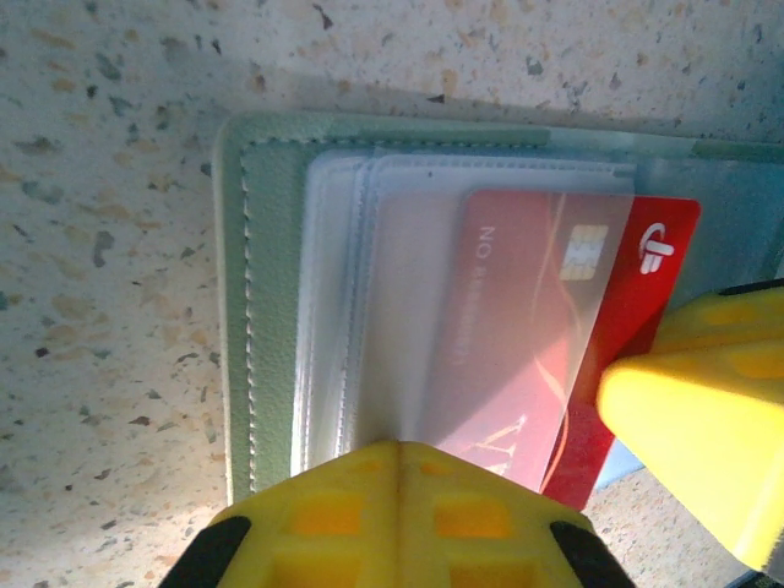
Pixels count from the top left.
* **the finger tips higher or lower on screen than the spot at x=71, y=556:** higher
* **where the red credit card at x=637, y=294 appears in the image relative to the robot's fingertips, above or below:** above
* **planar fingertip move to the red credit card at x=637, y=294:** right by 2.0 inches / up by 1.1 inches
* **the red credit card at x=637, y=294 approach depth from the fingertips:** 0.9 inches
